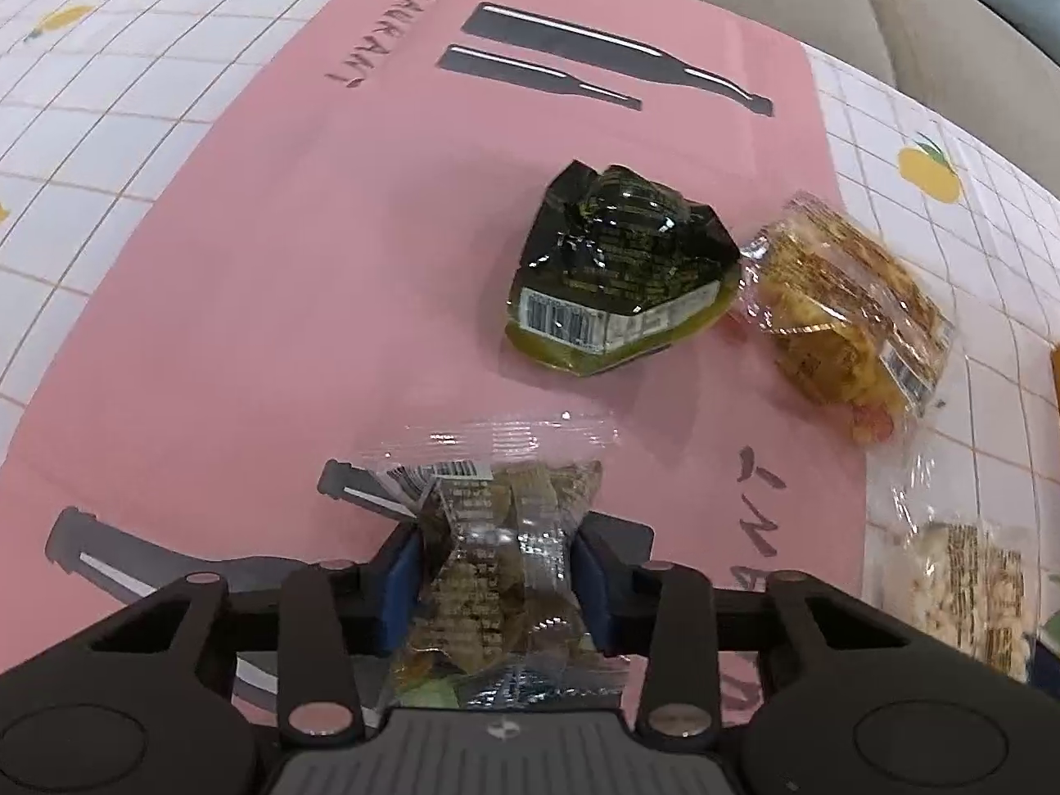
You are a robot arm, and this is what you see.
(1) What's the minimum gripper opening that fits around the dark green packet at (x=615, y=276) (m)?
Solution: 0.066 m
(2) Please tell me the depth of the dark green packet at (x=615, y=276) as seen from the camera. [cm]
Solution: 19.0 cm
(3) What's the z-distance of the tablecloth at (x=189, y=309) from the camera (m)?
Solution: 0.189 m
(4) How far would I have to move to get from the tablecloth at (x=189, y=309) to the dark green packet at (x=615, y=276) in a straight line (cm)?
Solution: 14.4 cm
